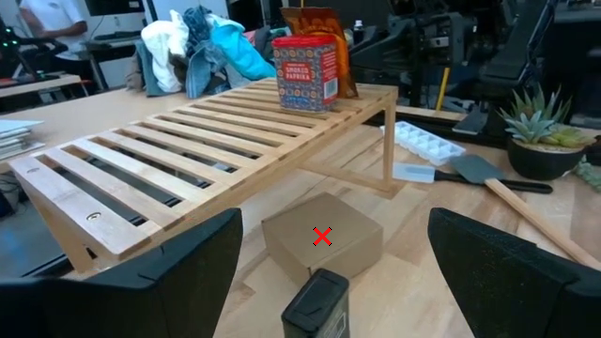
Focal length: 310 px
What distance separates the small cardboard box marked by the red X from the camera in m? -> I'd say 0.357 meters.
